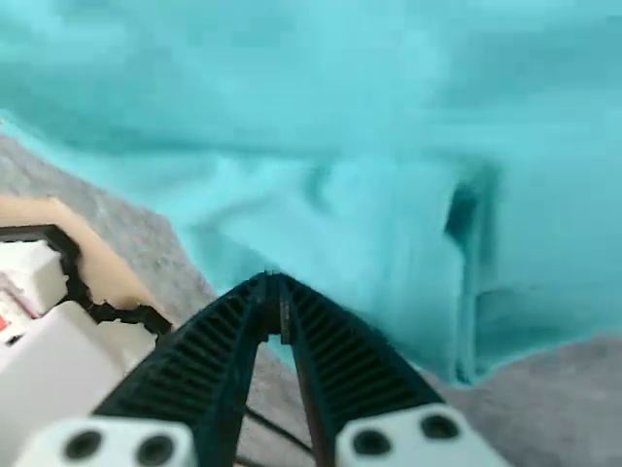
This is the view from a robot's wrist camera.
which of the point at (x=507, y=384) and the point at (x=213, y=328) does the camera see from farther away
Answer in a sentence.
In terms of distance to the camera, between the point at (x=507, y=384) and the point at (x=213, y=328) the larger belongs to the point at (x=507, y=384).
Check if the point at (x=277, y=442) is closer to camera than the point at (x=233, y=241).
no
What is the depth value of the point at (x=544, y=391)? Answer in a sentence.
Looking through the camera, the point at (x=544, y=391) is about 13.3 cm away.
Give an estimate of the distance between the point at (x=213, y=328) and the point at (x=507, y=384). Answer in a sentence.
distance from the point at (x=213, y=328) to the point at (x=507, y=384) is roughly 9.4 cm
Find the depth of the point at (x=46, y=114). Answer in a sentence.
The distance from the camera to the point at (x=46, y=114) comes out to 13.6 cm.
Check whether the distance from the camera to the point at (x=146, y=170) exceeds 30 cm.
no
